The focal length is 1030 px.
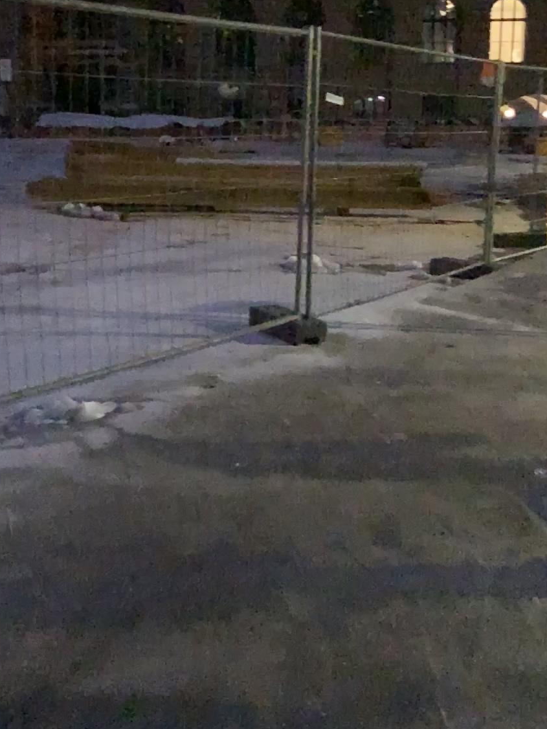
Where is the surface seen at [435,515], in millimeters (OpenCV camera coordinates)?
(622, 578, 3983)

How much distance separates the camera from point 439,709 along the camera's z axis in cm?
269

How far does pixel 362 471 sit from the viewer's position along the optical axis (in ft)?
14.5

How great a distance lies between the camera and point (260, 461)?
449 cm

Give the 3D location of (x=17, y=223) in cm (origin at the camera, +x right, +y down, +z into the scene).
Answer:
(-116, -64, 466)

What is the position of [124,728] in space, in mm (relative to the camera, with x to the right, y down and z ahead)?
(-366, 896, 2556)

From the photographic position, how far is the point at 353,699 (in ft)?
8.90

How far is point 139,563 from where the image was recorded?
348cm

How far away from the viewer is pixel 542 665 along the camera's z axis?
9.59 ft

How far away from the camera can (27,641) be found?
9.66ft

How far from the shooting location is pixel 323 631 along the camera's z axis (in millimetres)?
3062

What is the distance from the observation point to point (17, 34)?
4.46 metres
